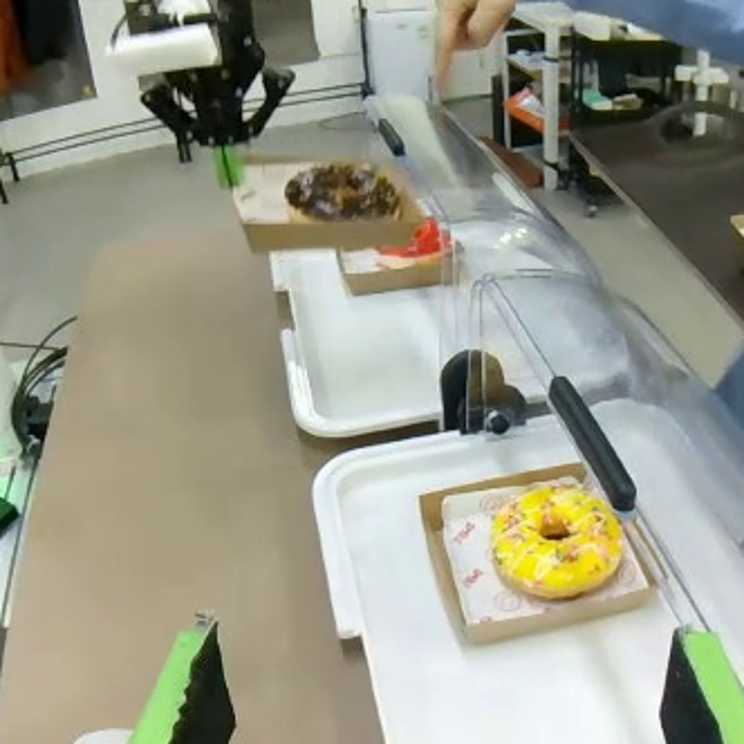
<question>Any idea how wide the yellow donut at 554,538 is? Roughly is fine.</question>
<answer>approx. 9 cm</answer>
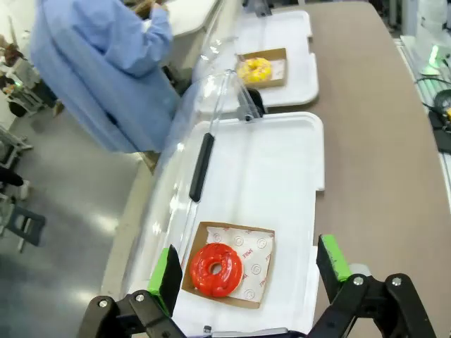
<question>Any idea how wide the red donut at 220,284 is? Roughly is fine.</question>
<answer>approx. 9 cm</answer>
